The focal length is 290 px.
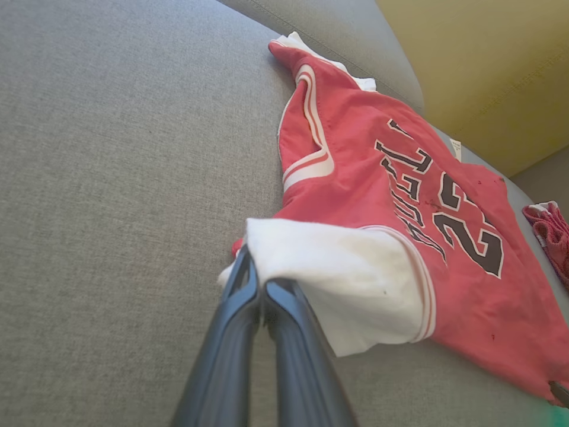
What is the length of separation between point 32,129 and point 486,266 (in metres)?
0.35

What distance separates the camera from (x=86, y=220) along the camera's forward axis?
0.414 ft

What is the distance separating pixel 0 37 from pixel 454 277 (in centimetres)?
35.1

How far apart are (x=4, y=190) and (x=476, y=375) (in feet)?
1.08

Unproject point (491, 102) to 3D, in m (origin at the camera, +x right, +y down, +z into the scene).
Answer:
(0.452, -0.242, 0.668)

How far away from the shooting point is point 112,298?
4.65 inches

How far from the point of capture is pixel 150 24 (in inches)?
8.81

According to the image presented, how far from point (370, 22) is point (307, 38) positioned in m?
0.33

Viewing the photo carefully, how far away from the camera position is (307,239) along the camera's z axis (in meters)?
0.11

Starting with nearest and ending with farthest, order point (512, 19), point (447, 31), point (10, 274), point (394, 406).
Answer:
point (10, 274)
point (394, 406)
point (512, 19)
point (447, 31)

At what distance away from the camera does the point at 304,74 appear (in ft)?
0.85

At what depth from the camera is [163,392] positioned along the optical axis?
114 millimetres

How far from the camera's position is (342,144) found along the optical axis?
0.25 metres

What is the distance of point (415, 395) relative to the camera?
0.19 metres

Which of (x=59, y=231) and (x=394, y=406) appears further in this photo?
(x=394, y=406)

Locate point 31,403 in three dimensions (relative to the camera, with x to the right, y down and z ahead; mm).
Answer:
(-91, 68, 90)

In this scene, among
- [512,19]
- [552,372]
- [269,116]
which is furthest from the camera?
[512,19]

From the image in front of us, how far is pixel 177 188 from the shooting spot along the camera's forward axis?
0.16 meters

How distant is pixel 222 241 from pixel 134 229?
0.150 ft

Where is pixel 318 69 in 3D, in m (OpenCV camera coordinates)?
(0.031, -0.134, 0.276)

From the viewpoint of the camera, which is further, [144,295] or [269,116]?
[269,116]

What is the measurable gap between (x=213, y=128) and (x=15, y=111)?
10.7 cm

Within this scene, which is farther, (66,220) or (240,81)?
(240,81)
